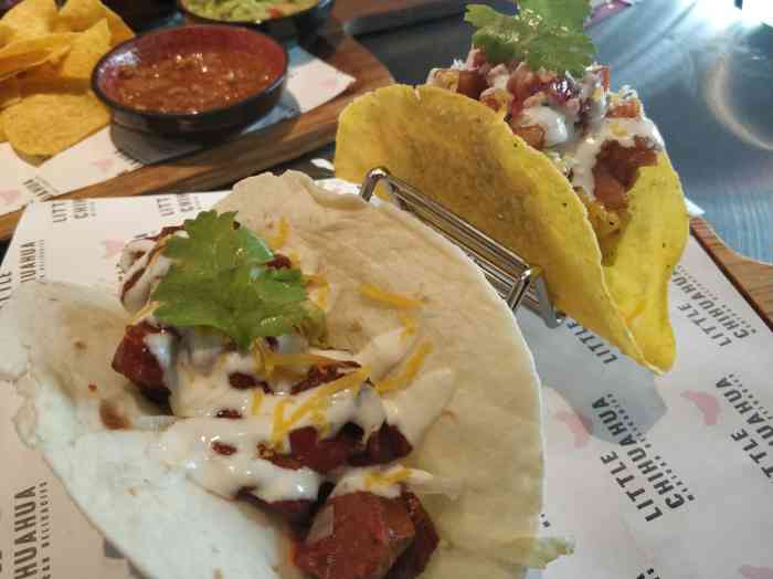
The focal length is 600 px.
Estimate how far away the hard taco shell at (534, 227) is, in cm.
20.9
